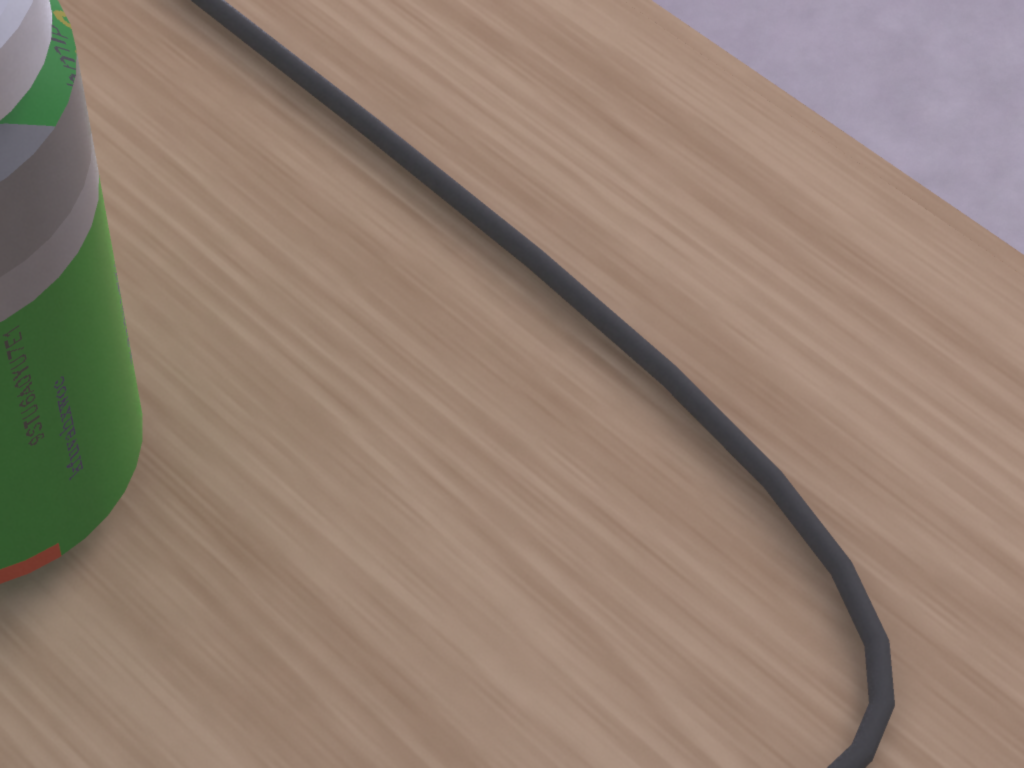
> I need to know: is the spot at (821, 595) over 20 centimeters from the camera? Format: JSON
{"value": true}
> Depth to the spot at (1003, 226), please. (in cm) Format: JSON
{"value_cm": 260.0}
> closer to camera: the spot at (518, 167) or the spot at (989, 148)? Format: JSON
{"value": "spot at (518, 167)"}
